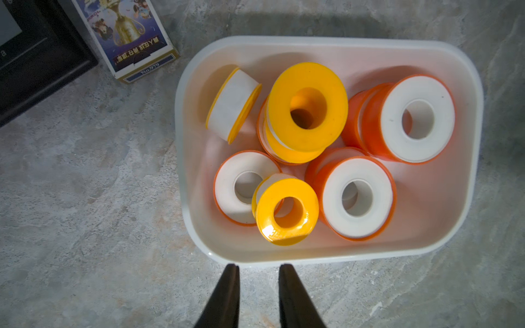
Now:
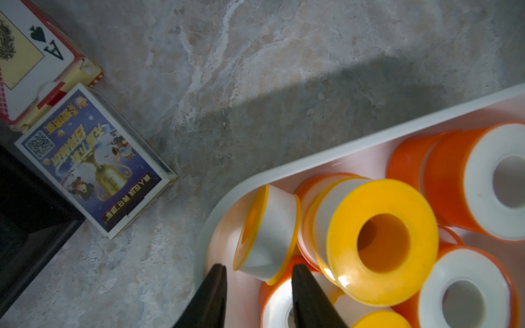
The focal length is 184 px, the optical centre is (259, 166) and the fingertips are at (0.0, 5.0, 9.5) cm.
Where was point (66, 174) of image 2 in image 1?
[93, 13]
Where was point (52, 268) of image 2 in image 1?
[62, 94]
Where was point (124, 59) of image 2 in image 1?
out of view
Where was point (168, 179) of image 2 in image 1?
[172, 47]
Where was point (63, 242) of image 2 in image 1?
[76, 75]
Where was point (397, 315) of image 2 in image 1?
[307, 185]
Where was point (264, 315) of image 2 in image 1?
[219, 173]
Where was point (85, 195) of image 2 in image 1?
[104, 35]
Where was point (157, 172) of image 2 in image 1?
[164, 38]
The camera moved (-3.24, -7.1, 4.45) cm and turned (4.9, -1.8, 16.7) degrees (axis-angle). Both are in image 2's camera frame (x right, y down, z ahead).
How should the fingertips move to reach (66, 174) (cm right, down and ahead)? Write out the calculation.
Same point in image 1: (93, 13)
Lens distortion: small, but non-square pixels can throw off triangulation
Estimated depth ~ 13.1 cm
Right of the camera = (x - centre x) * depth / focal length = (66 - 259) * 13.1 / 184 = -13.7 cm
Down from the camera = (y - centre y) * depth / focal length = (174 - 166) * 13.1 / 184 = 0.6 cm
From the fingertips = (right, down, depth) - fingertips = (-13.7, 0.6, 13.1) - (0.0, 5.0, 9.5) = (-13.7, -4.4, 3.6) cm
Would closing now pinch that exact spot? no
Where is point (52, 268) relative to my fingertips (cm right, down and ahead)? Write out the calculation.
Same point in image 1: (62, 94)
Lens distortion: small, but non-square pixels can throw off triangulation
Estimated depth ~ 14.9 cm
Right of the camera ~ -16.9 cm
Down from the camera ~ 7.7 cm
From the fingertips = (right, down, depth) - fingertips = (-16.9, 7.7, 14.9) - (0.0, 5.0, 9.5) = (-16.9, 2.7, 5.4) cm
Would closing now pinch that exact spot? no
